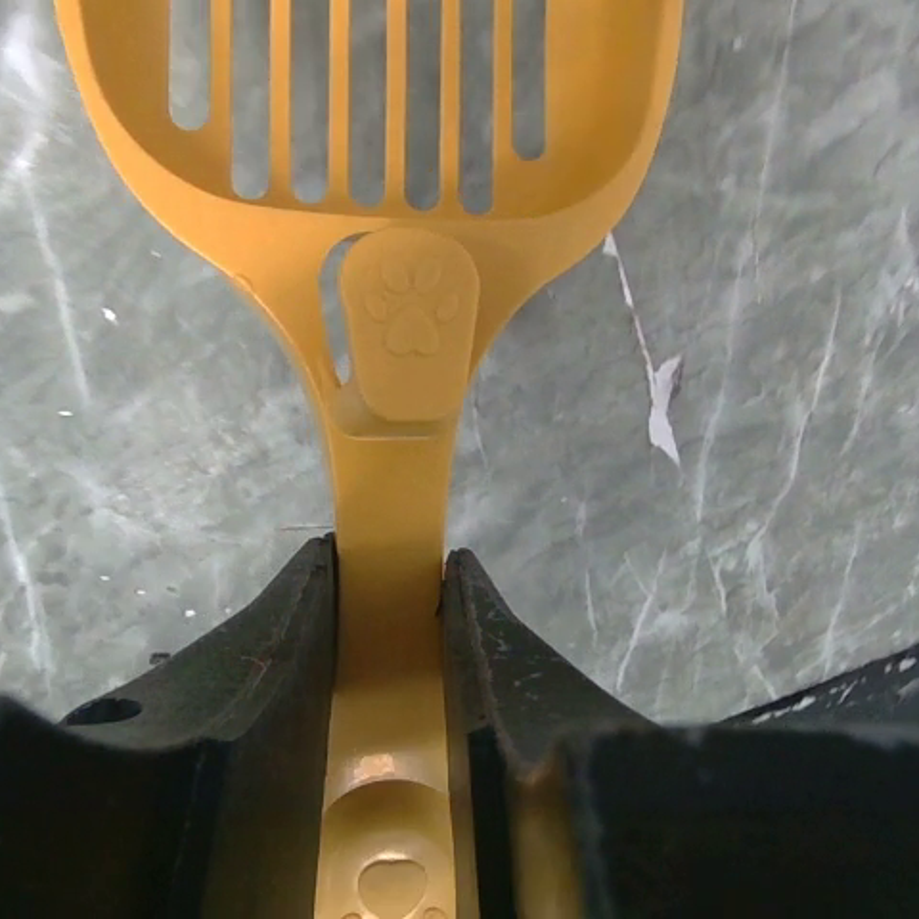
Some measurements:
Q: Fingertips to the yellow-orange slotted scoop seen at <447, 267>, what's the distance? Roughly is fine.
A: 6 centimeters
